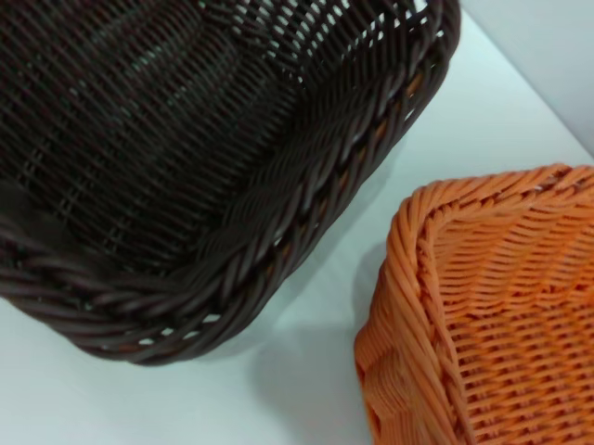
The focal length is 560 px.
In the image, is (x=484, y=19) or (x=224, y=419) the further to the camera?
(x=484, y=19)

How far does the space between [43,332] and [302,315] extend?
10.9 cm

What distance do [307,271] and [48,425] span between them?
4.95 inches

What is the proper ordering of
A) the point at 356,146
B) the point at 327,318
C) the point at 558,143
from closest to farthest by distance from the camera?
the point at 356,146 < the point at 327,318 < the point at 558,143

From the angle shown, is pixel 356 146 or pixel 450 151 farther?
pixel 450 151

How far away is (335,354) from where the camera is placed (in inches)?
10.29

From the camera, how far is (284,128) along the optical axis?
0.292 meters

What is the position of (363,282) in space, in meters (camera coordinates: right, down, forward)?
(0.030, 0.029, 0.282)

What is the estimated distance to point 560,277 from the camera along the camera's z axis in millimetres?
294

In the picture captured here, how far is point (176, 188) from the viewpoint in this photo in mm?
257

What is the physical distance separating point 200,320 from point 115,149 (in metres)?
0.128

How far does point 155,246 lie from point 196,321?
0.098 metres

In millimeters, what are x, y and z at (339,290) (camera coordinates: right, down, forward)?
(18, 33, 274)

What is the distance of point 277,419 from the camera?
241 mm

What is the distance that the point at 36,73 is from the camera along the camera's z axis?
0.255 metres

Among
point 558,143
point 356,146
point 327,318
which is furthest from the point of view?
point 558,143

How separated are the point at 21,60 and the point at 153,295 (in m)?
0.160

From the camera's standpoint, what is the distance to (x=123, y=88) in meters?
0.268

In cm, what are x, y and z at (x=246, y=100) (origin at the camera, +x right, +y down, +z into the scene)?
(-2.9, -6.3, 28.9)

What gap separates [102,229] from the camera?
238mm

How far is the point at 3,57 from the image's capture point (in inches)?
9.93

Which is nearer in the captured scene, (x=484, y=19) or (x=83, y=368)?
(x=83, y=368)
